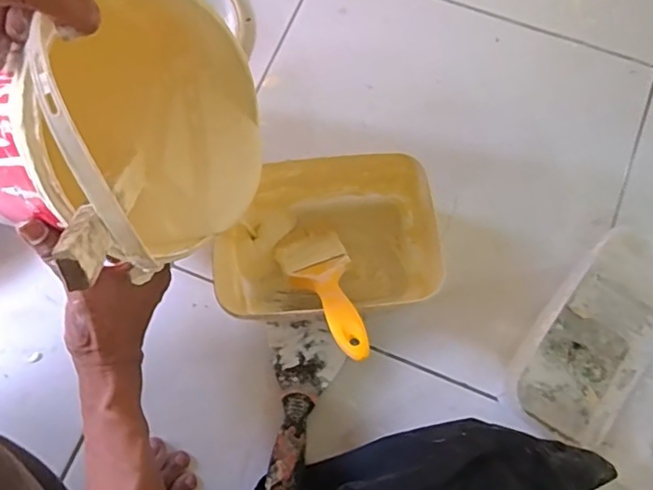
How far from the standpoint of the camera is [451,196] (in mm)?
574

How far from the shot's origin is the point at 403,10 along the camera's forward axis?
0.632 meters

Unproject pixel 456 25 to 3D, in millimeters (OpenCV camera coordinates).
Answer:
(148, -250, 625)

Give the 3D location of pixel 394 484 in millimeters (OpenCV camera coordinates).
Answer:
(49, 174, 397)

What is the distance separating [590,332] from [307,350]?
10.66 inches

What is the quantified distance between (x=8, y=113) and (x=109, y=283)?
12.8 cm

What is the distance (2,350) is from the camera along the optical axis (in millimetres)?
541

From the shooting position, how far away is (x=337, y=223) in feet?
1.840

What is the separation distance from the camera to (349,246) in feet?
1.831

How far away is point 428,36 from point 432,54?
0.024 m

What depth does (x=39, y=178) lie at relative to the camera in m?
0.295

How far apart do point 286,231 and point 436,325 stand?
0.177m

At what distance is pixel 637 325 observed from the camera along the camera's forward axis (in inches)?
20.78

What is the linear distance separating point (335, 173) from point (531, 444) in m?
0.285

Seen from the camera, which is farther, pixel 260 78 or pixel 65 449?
pixel 260 78

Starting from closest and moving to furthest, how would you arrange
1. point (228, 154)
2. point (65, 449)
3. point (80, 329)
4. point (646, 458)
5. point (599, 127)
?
point (80, 329), point (228, 154), point (646, 458), point (65, 449), point (599, 127)

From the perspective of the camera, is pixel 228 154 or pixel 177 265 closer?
pixel 228 154

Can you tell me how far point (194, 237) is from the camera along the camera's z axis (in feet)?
1.325

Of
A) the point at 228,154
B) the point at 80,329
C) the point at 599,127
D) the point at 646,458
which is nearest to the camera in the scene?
the point at 80,329

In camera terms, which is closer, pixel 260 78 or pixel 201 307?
pixel 201 307

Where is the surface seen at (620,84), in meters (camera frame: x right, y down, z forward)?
(0.320, -0.174, 0.596)

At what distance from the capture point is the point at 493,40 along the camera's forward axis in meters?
0.618

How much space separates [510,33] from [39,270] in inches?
22.37
